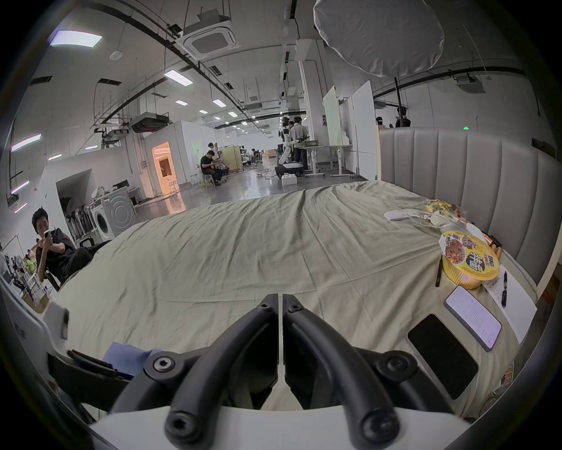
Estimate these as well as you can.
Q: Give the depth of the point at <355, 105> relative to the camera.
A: 8 feet
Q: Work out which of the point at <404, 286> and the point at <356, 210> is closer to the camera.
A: the point at <404, 286>
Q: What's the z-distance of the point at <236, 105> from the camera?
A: 20 feet
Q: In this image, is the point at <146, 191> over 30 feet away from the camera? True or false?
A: false
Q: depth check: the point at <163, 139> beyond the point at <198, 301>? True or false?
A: true
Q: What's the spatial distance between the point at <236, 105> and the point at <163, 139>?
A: 12 feet
